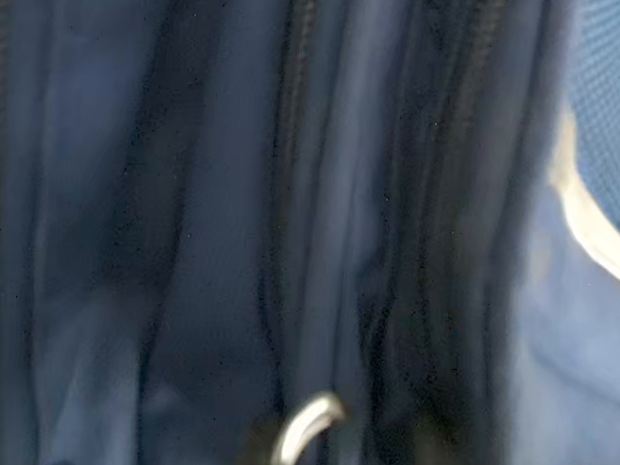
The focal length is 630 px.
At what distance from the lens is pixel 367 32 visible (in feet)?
0.268

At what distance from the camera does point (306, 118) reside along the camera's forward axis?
0.086 m

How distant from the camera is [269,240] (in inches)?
3.71

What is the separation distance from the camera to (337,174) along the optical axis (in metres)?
0.087

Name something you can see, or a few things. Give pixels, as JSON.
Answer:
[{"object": "metal zip ring", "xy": [306, 459]}, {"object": "bag", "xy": [183, 44]}]

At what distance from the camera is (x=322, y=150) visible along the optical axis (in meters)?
0.086

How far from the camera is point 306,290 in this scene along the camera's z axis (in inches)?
3.54

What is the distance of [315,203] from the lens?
8.8 cm

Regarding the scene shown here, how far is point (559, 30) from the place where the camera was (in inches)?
3.12
